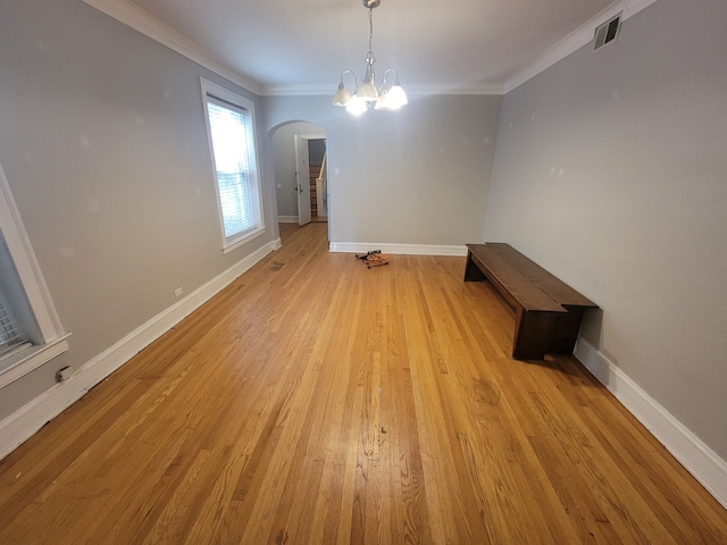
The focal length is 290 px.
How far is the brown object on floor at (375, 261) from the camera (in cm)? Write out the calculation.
Endpoints: (365, 262), (387, 258)
True size ~ 34.1 cm
Apparent size = sqrt((387 - 365)**2 + (262 - 258)**2) = 22 px
Distance = focal length * true size / apparent size = 290 * 34.1 / 22 = 449.5 cm
